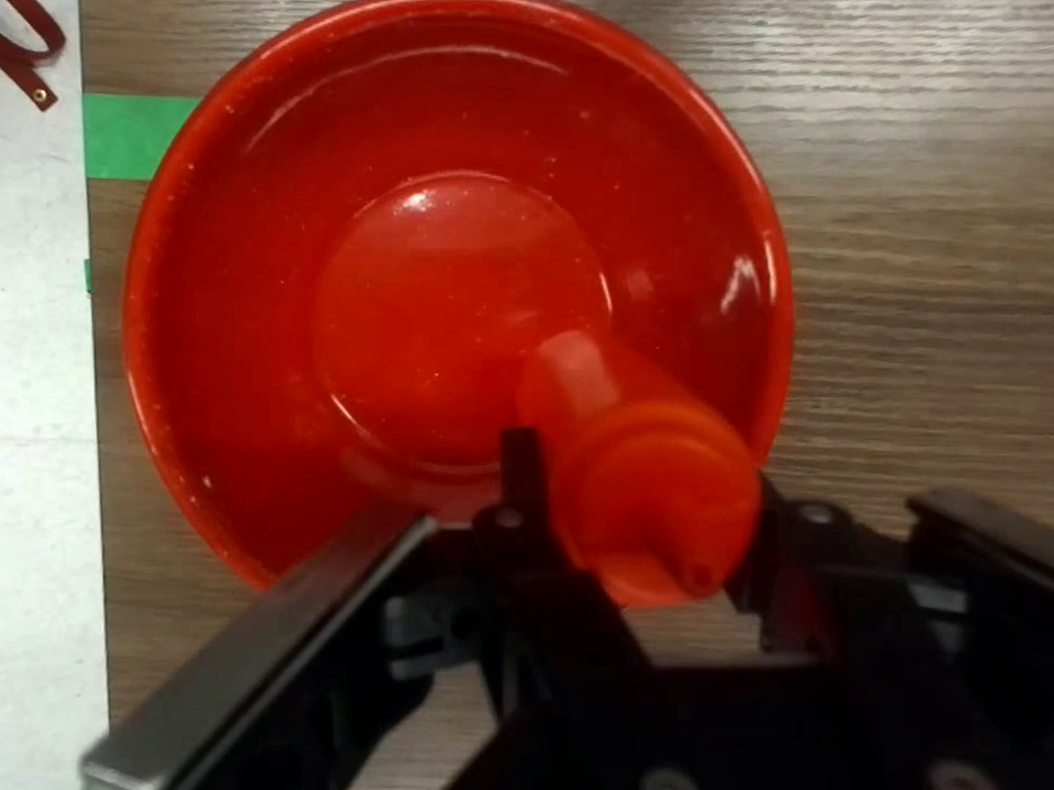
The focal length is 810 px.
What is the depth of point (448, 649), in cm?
11.9
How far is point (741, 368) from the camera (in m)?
0.194
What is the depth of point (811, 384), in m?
0.250
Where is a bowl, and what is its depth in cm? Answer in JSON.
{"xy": [458, 184], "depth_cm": 23.6}
